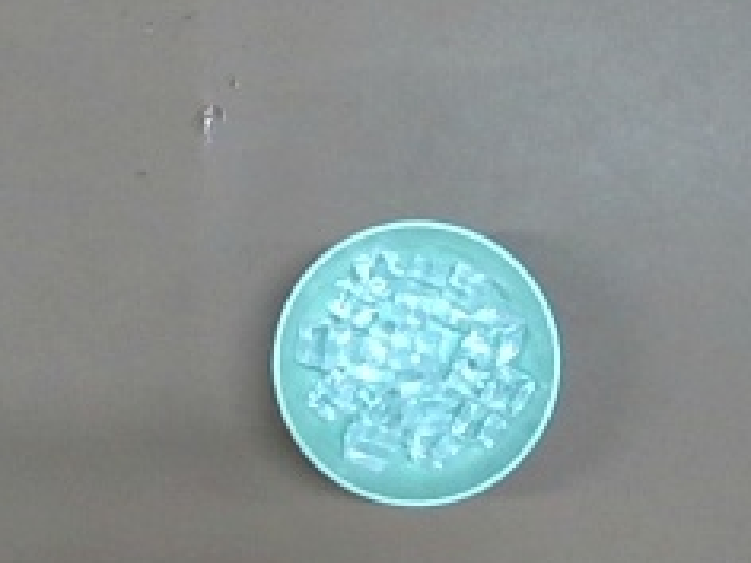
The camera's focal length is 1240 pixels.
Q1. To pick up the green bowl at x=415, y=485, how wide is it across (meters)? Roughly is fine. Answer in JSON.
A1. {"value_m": 0.14}

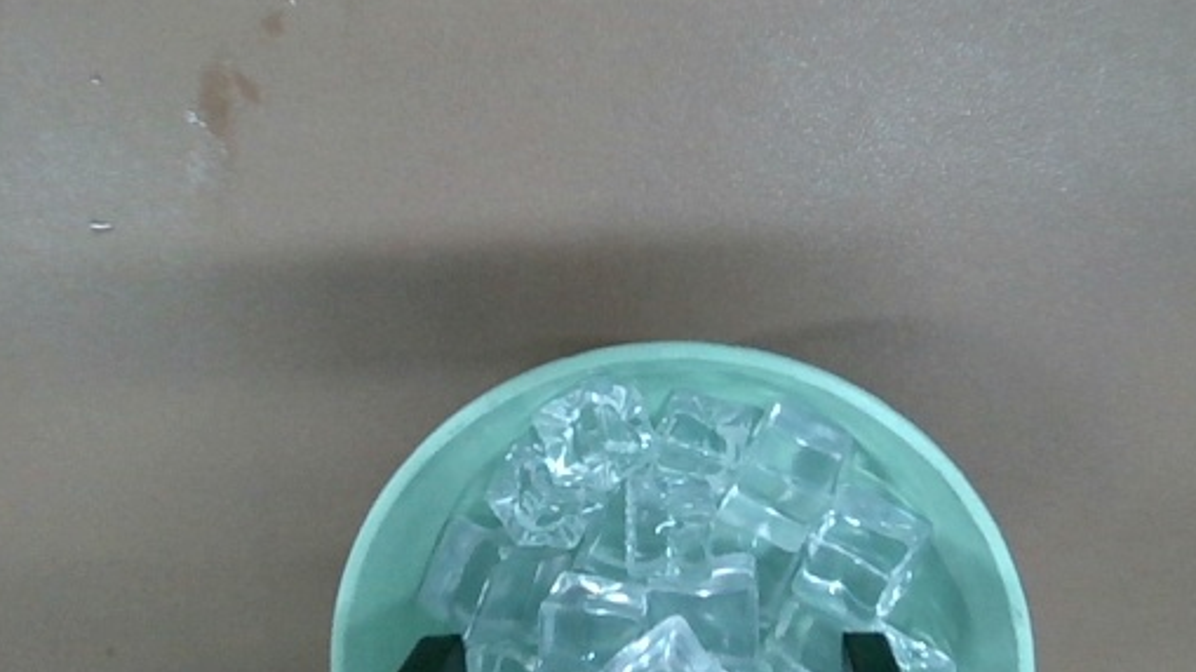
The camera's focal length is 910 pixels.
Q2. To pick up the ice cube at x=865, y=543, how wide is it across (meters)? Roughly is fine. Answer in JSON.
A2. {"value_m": 0.02}

